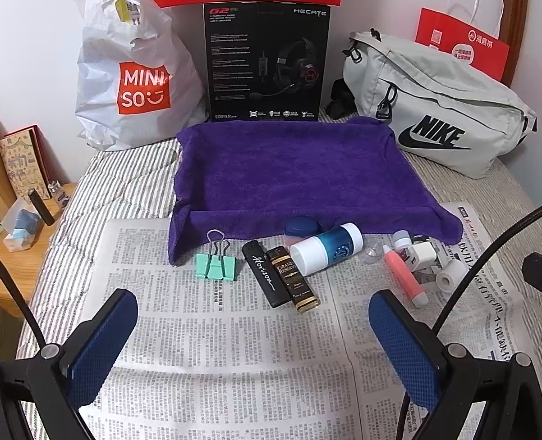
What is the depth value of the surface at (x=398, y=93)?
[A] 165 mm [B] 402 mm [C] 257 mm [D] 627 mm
B
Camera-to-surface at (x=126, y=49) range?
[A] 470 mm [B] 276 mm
B
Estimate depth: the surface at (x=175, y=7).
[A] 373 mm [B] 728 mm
A
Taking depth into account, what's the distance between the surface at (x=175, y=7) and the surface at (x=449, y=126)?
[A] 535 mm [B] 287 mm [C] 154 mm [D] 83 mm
A
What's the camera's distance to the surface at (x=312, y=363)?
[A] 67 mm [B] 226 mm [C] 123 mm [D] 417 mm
B
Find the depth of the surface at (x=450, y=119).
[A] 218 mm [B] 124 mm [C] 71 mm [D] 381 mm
D
